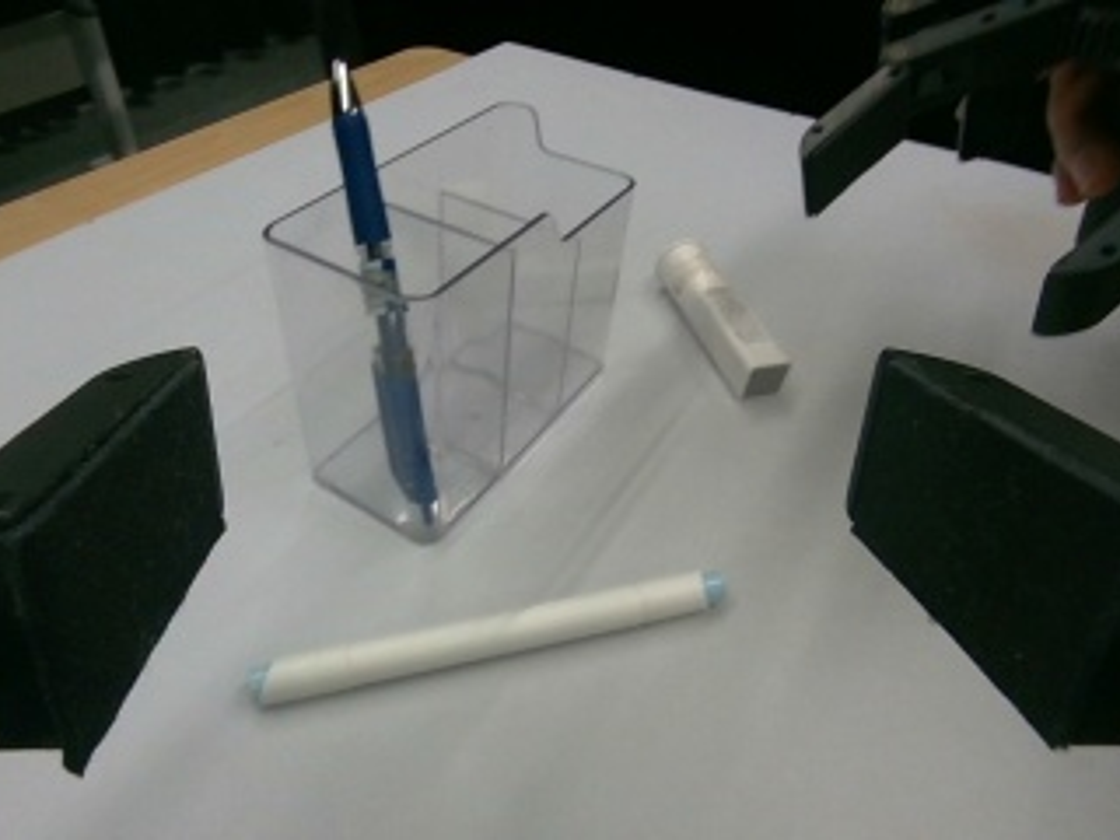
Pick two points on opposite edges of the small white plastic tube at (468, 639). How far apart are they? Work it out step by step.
True size ≈ 14.7 cm
Edges: (250, 687), (722, 585)
Size in the image = √((722 - 250)² + (687 - 585)²) = 483 px
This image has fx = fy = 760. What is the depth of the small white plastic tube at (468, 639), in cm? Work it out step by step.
Depth = focal length · true size / size in the image = 760 · 14.7 / 483 = 23.1 cm
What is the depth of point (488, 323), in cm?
22.5
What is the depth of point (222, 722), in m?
0.218
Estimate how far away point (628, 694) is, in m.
0.226
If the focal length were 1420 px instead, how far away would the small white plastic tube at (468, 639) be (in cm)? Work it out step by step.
Depth = focal length · true size / size in the image = 1420 · 14.7 / 483 = 43.2 cm
